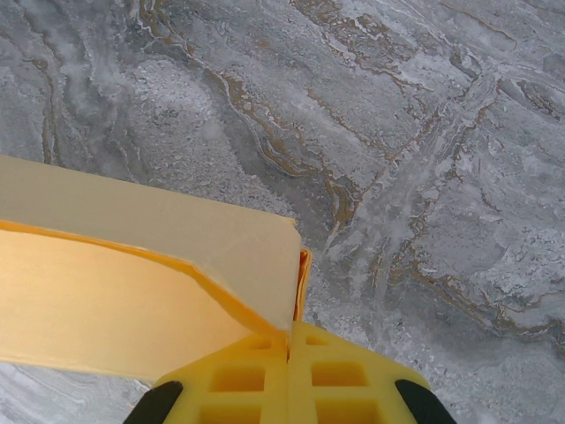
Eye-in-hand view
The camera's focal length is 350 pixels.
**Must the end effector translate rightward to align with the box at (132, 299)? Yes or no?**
no

